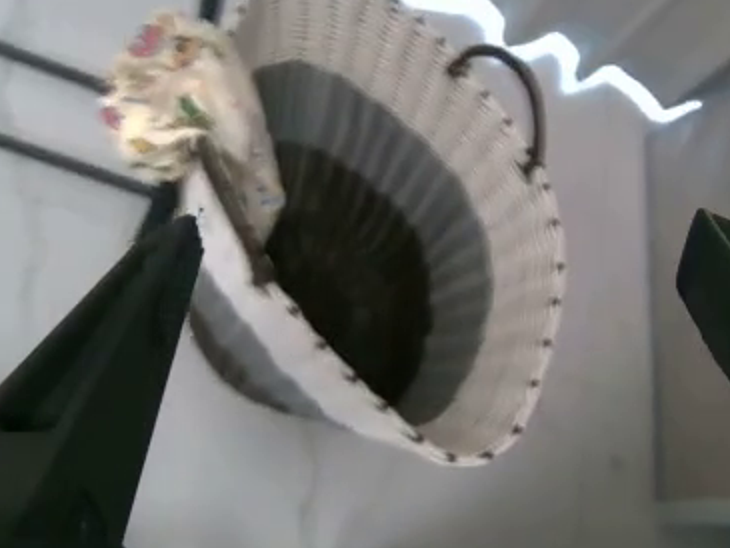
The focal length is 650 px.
depth of the point at [317, 53]
Give it in mm.
=> 778 millimetres
Estimate how far from the lens the point at [631, 171] is. Give it in mm.
=> 1384 millimetres
distance camera the point at [335, 527]
Give it in mm.
=> 942 millimetres
